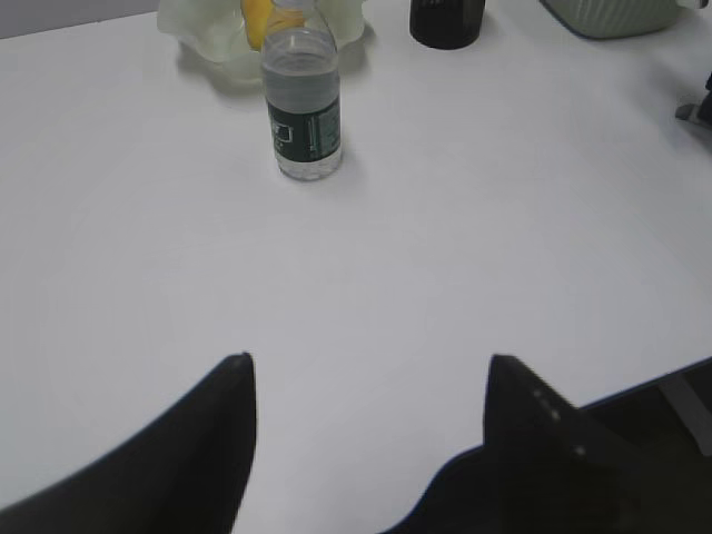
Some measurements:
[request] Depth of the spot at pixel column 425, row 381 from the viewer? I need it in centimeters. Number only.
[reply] 36.3
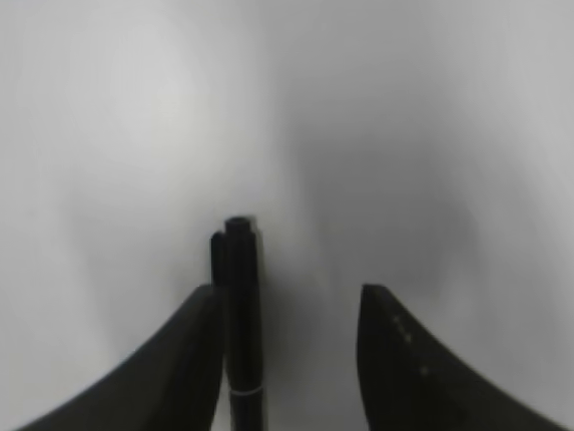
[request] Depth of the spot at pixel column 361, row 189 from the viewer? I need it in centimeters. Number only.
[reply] 14.7
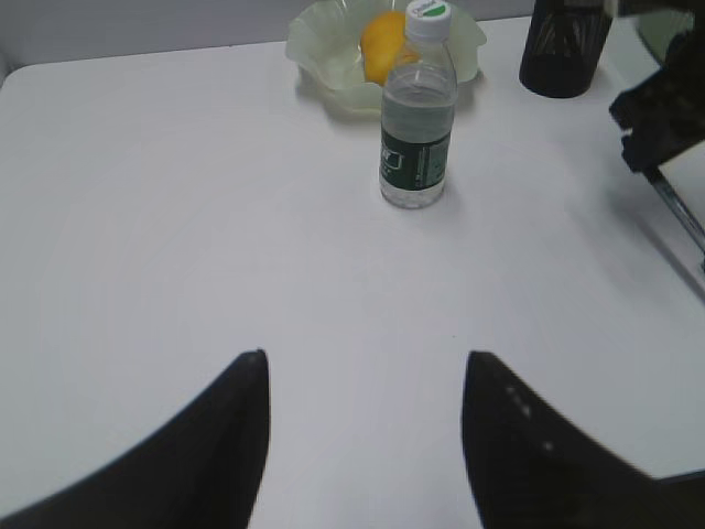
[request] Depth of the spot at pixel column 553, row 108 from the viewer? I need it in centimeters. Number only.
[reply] 57.5
